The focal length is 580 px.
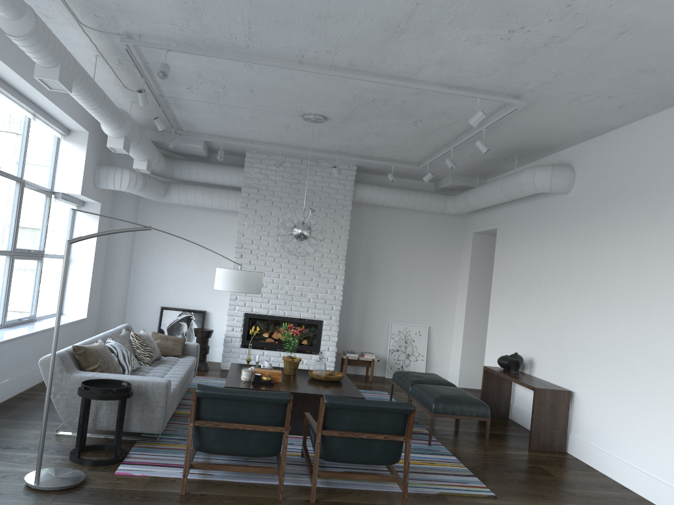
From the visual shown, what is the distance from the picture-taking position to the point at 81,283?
7.95m

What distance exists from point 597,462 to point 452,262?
15.2ft

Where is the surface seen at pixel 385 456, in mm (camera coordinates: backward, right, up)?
(-4047, 335, -1417)

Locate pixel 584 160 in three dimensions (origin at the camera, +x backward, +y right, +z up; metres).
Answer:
(-6.19, 2.62, 0.98)

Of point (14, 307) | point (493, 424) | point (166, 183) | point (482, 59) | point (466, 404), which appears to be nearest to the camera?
point (482, 59)

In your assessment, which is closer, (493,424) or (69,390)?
(69,390)

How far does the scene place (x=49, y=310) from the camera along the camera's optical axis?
32.4 m

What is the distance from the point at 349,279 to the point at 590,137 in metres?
4.40

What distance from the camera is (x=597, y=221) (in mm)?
5816

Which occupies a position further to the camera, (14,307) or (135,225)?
(14,307)

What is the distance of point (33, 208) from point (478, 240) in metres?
29.1

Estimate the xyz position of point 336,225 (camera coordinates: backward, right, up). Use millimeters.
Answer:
(-8741, -15, 399)

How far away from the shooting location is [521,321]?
720cm

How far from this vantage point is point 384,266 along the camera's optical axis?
30.9 feet

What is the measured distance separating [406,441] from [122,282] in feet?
19.8

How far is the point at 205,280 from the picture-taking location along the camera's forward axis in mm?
9037

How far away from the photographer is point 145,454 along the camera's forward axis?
14.4 ft

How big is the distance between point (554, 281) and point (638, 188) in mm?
1587

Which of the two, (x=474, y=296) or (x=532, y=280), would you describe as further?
(x=474, y=296)

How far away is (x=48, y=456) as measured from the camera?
4156 mm

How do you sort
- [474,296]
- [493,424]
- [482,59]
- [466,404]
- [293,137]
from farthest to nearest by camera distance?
1. [474,296]
2. [293,137]
3. [493,424]
4. [466,404]
5. [482,59]

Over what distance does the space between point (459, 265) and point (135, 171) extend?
5.21 m

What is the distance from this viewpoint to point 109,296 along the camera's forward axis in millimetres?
8591
